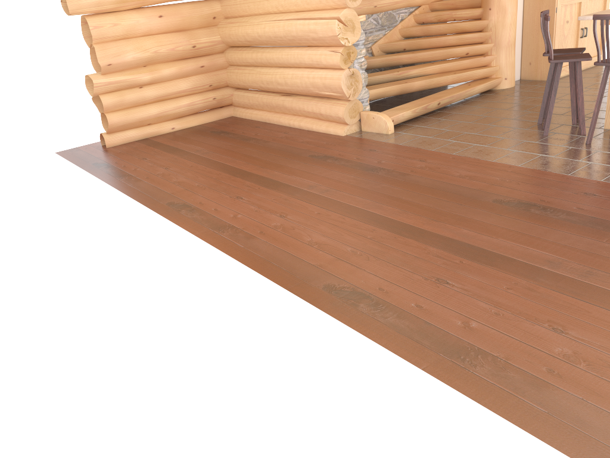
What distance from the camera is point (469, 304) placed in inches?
127

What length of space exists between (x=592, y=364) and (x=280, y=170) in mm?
4210

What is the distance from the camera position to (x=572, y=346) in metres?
2.77

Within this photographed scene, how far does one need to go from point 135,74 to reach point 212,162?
8.63 feet

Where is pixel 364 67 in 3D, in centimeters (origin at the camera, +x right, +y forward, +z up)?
(83, 729, 222)

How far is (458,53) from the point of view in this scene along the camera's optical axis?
8743 millimetres

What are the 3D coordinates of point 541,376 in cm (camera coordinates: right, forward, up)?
(116, 260, -72)

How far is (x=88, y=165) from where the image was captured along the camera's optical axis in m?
7.58

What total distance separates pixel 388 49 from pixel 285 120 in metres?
2.29

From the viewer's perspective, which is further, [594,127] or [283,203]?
[594,127]

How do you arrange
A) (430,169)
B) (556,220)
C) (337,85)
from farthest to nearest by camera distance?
(337,85) > (430,169) > (556,220)

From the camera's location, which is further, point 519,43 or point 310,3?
point 519,43

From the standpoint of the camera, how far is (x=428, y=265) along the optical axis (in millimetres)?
3744

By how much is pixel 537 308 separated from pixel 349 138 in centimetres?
450

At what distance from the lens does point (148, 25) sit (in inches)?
329

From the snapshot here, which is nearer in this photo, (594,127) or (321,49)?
(594,127)

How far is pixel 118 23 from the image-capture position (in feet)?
26.5

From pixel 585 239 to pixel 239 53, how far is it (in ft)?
21.9

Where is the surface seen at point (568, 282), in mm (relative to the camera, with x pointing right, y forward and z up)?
(1653, 3321, -339)

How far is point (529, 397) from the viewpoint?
248cm

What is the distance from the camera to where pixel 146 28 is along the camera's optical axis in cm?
836

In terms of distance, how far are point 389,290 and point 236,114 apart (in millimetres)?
6741

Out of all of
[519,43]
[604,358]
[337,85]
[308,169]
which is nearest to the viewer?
[604,358]
